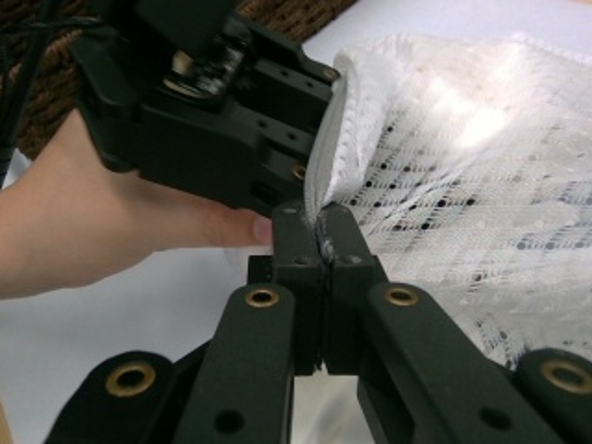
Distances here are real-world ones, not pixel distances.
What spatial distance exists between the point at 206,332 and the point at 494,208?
0.560 ft

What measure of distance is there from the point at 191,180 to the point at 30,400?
22.3 cm

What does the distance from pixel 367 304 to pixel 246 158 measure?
0.062 meters

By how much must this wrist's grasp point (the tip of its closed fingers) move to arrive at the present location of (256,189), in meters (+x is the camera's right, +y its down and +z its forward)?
(-0.018, -0.017, 0.013)

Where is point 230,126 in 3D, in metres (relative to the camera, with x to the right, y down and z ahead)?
(-0.019, -0.027, 0.114)

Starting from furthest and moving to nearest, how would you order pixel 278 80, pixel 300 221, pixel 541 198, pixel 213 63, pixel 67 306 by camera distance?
1. pixel 67 306
2. pixel 541 198
3. pixel 278 80
4. pixel 213 63
5. pixel 300 221

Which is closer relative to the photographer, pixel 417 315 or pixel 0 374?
pixel 417 315

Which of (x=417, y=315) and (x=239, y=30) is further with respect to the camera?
(x=239, y=30)

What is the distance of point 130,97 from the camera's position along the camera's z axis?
10.8 cm

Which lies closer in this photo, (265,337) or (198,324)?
(265,337)

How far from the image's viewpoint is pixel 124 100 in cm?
10.7

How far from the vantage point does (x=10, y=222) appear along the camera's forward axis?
16.1 cm

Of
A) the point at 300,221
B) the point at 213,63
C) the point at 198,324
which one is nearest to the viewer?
the point at 300,221

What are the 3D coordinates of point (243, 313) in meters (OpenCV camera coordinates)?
(-0.009, 0.015, 0.066)

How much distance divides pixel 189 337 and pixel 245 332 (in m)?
0.196

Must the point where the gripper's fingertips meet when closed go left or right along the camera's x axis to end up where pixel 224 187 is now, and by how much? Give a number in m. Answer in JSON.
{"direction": "left", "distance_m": 0.028}

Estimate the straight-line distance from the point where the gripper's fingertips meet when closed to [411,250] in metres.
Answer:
0.044

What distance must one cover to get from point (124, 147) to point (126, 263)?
0.068 meters

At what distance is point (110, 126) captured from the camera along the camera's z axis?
112 millimetres

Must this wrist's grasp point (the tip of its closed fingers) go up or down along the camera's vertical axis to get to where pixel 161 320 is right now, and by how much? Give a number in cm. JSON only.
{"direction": "down", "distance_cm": 5.7}

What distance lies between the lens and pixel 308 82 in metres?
0.150

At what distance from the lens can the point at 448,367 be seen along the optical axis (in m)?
0.055

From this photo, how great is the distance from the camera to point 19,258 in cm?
16.4

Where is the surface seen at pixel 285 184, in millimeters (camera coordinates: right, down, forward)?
(-3, -11, 116)

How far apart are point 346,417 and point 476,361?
145mm

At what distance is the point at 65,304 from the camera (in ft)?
0.933

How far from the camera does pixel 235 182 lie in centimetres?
12.3
